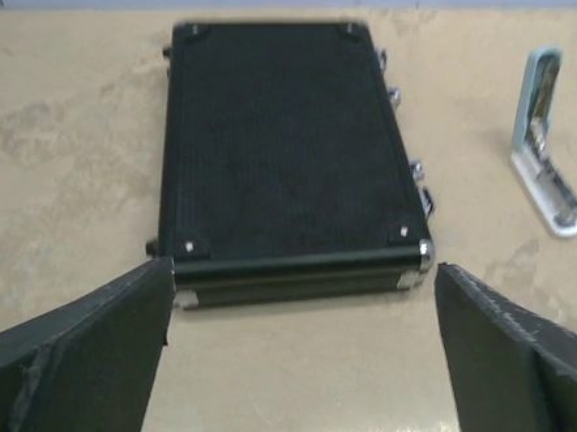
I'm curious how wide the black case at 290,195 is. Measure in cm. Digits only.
19.8

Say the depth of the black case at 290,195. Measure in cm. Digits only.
39.6

